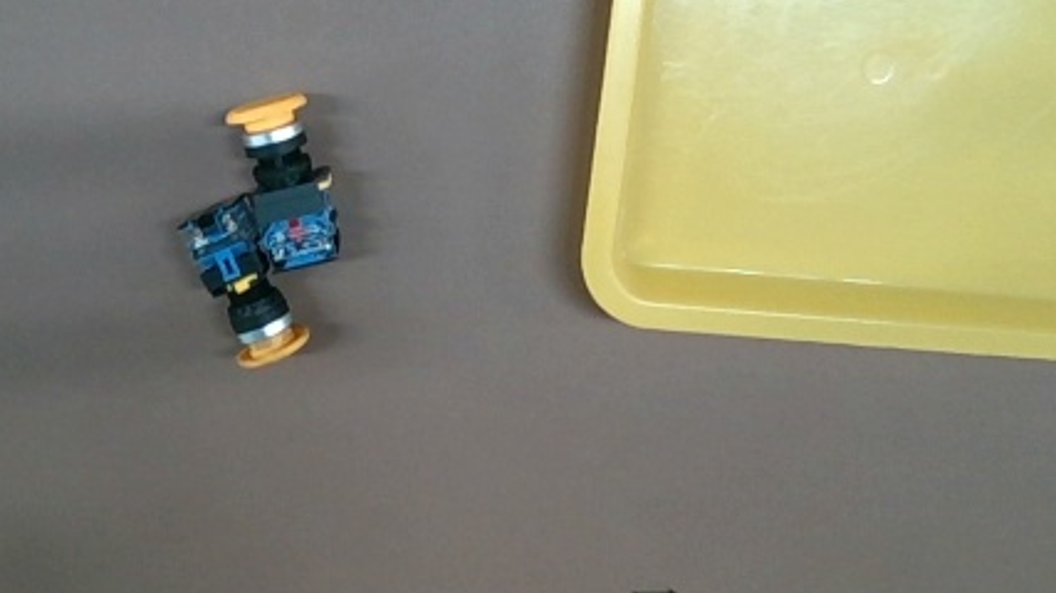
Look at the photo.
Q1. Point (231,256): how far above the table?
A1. It's 1.3 in up.

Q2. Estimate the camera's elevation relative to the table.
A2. The camera is at 18.5 in.

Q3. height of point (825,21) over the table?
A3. Its height is 0.0 in.

